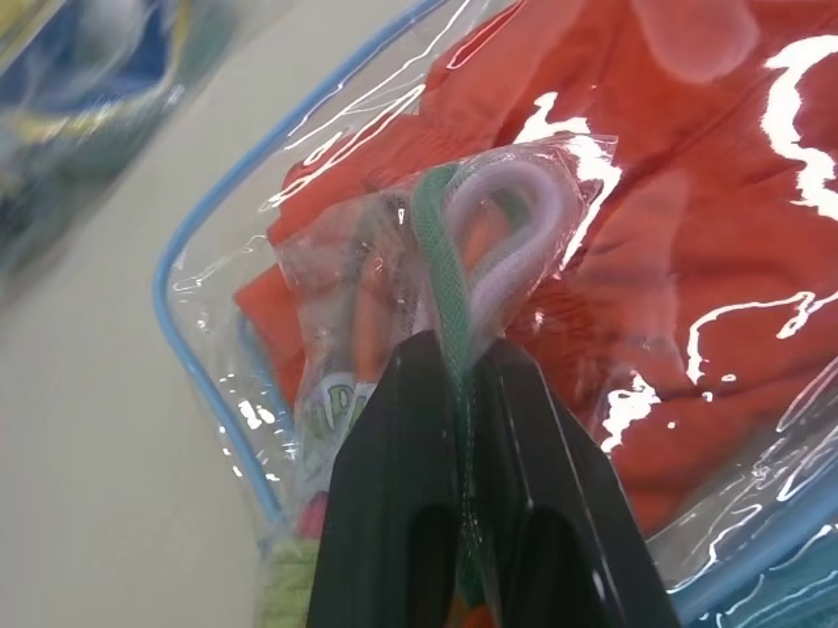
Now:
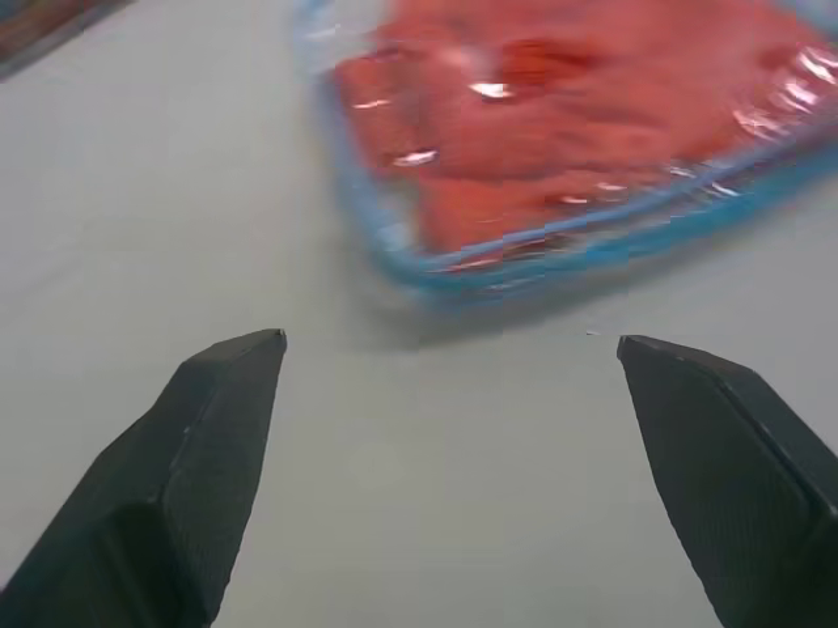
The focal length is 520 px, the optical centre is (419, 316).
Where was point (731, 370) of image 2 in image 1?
on the gripper
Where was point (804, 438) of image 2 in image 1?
on the gripper
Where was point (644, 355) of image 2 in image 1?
on the gripper
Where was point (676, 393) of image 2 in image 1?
on the gripper
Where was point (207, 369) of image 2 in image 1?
on the gripper
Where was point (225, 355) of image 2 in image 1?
on the gripper
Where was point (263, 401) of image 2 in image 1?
on the gripper
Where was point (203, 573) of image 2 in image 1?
on the gripper
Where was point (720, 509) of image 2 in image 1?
on the gripper
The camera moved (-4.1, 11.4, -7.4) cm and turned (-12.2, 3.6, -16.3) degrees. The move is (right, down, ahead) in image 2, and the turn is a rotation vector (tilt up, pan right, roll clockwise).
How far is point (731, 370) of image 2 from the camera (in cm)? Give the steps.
In image 1: it moves with the camera, so can't triangulate
Estimated depth ≈ 7.3 cm
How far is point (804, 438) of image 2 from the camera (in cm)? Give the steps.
In image 1: it moves with the camera, so can't triangulate
Estimated depth ≈ 6.2 cm
